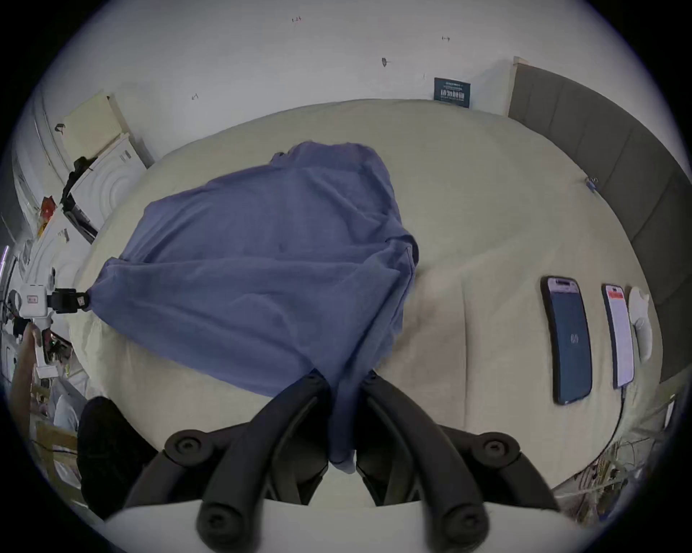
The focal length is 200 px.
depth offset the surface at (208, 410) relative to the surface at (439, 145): -0.18 m
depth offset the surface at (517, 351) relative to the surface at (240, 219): -0.12 m
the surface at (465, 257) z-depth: 0.20 m
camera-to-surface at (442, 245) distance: 0.21 m
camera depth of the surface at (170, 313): 0.20 m
